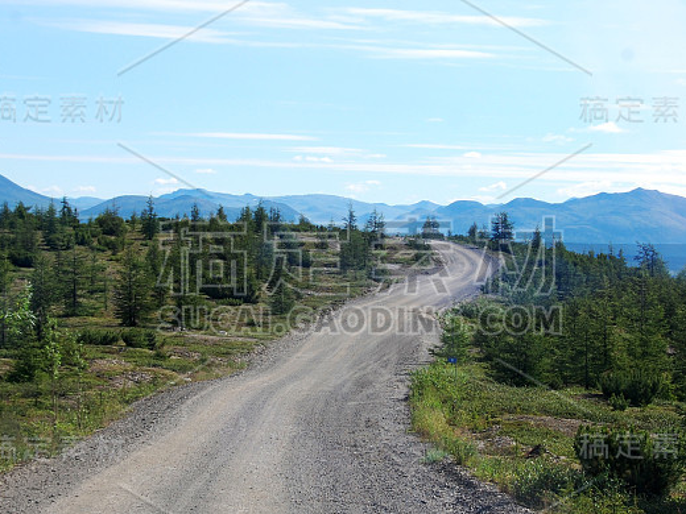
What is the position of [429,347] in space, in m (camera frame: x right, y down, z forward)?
(4.42, 4.64, 32.23)

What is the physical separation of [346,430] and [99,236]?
195 feet

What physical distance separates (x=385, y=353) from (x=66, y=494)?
2071 cm

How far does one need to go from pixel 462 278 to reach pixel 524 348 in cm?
3924

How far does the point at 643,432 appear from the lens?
11.1 metres

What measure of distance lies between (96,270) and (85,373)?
27.4m

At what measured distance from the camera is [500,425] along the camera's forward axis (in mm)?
17344

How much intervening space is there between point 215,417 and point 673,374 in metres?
22.1

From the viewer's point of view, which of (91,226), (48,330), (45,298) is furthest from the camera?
(91,226)

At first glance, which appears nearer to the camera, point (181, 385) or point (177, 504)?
point (177, 504)

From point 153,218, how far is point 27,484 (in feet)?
206

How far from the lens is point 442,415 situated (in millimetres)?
16872

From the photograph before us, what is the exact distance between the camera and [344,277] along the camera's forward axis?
6325 cm

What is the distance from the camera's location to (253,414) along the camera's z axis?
669 inches

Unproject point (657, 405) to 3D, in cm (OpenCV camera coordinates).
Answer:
(1287, 609, 2557)

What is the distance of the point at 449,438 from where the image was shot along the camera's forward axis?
1394 cm

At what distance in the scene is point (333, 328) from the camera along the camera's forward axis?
1453 inches

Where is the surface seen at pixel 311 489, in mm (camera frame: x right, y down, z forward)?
(-521, 3919, 10564)

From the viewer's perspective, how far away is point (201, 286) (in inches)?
1744

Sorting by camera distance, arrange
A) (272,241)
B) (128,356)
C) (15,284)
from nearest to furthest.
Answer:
(128,356)
(15,284)
(272,241)

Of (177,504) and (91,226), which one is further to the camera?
(91,226)

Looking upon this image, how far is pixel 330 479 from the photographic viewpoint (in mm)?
11190

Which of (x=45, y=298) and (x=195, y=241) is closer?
(x=45, y=298)
